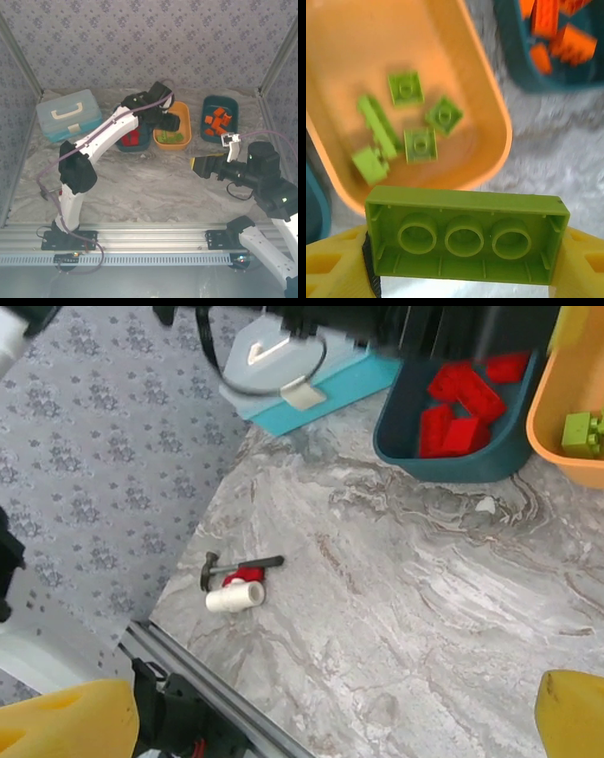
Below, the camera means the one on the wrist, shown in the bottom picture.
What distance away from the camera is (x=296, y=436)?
2.420 ft

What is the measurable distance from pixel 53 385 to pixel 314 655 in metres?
0.565

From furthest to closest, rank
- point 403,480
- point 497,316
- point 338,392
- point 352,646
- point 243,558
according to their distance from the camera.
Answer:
1. point 243,558
2. point 338,392
3. point 403,480
4. point 352,646
5. point 497,316

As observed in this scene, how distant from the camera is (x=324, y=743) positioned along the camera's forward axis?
45.8cm

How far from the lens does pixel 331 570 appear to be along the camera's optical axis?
1.816ft

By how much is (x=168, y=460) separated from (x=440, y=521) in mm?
543

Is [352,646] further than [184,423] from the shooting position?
No

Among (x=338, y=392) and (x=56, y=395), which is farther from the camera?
(x=56, y=395)

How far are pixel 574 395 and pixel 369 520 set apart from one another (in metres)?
0.248

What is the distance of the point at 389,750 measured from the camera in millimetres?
408

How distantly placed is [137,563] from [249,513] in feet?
0.806

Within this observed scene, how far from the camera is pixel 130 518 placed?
2.678ft

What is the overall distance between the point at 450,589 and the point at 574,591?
10.9cm

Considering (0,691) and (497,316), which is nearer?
(497,316)

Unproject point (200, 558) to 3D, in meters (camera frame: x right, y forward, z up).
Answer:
(-0.166, 0.775, -0.044)

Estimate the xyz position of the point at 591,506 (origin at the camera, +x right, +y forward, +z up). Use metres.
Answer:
(0.244, 0.372, 0.021)

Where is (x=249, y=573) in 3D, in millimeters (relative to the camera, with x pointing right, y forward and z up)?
(-71, 639, -56)

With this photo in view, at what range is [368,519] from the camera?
0.549 meters

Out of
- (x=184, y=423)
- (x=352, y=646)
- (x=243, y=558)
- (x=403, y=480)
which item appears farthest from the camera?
(x=184, y=423)

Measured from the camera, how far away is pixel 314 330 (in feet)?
0.743

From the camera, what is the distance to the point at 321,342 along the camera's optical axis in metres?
0.586

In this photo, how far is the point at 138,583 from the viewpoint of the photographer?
845 millimetres

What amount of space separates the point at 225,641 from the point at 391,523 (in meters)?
0.281
